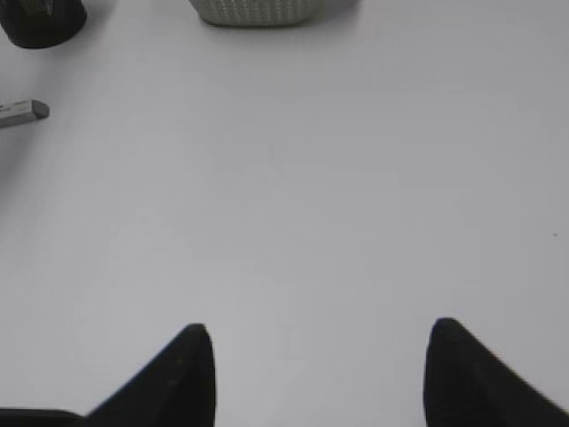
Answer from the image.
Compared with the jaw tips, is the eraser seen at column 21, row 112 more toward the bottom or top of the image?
top
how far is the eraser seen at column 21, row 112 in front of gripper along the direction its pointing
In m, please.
0.377 m
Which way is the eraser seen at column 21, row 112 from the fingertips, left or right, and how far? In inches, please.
9.6 in left
